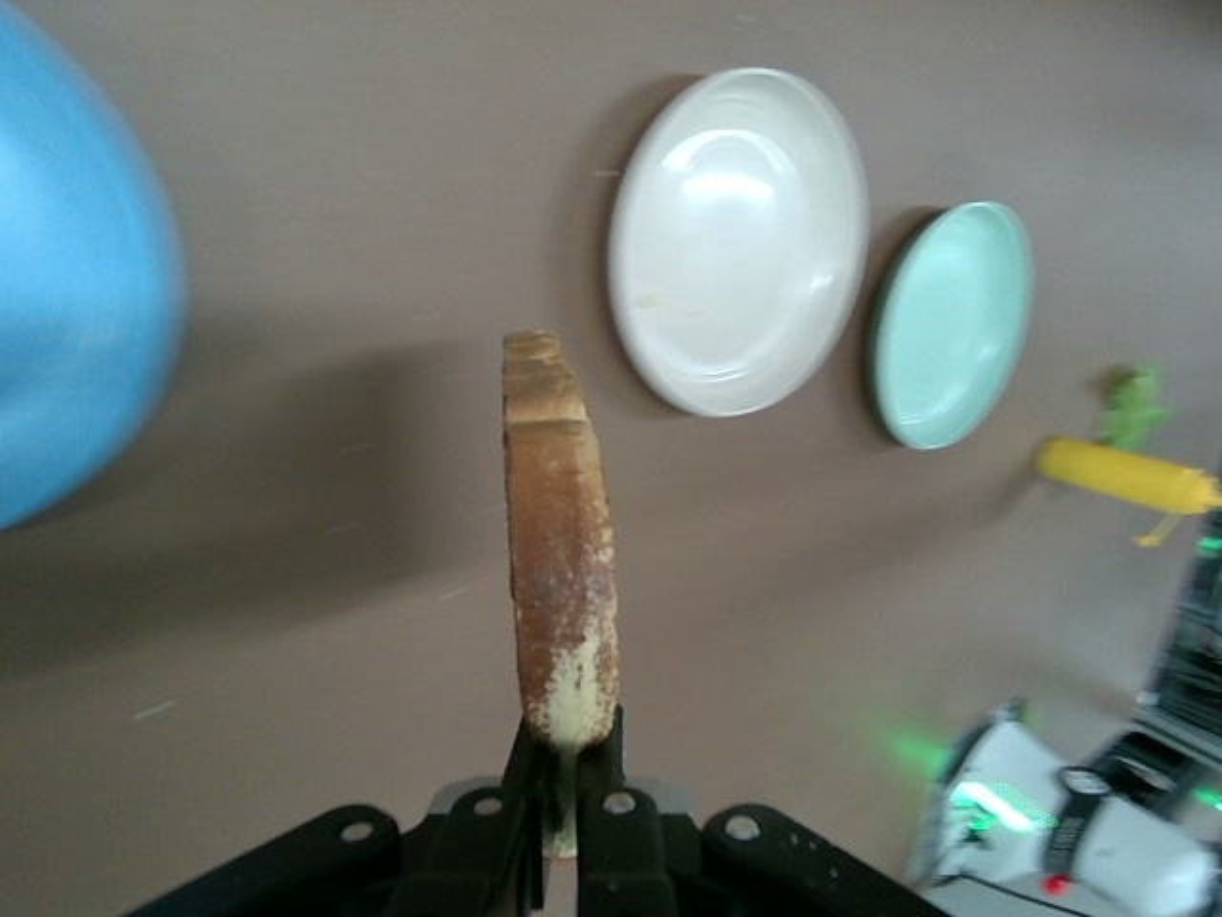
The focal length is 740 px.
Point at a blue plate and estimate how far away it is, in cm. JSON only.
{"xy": [90, 262], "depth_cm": 27.0}
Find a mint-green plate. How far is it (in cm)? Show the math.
Position in the image: (957, 297)
Edge pixels: (931, 448), (971, 203)
Span in pixels = √((971 - 931)² + (448 - 203)²) = 248 px
Physical span ≈ 19.9 cm
Depth = focal length × physical span / span in pixels = 740 × 19.9 / 248 = 59.4 cm
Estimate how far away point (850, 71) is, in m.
0.482
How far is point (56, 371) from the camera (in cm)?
27.6
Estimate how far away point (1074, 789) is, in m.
0.898
